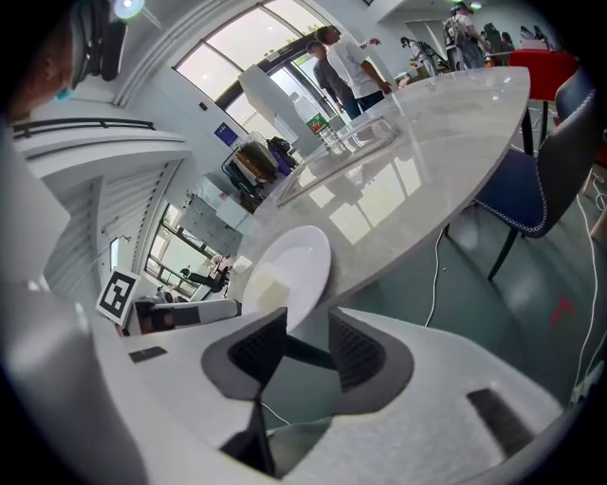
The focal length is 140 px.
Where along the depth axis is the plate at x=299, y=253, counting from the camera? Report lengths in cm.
Approximately 18.2 centimeters

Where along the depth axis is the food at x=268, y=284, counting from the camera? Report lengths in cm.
Approximately 18.2 centimeters

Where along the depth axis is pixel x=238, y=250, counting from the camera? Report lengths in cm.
Approximately 43.6 centimeters

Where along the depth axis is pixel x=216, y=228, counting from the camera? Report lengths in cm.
Approximately 279.4 centimeters

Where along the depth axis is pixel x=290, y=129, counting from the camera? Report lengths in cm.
Approximately 148.7 centimeters

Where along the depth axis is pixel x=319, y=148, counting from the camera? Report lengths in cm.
Approximately 59.7 centimeters

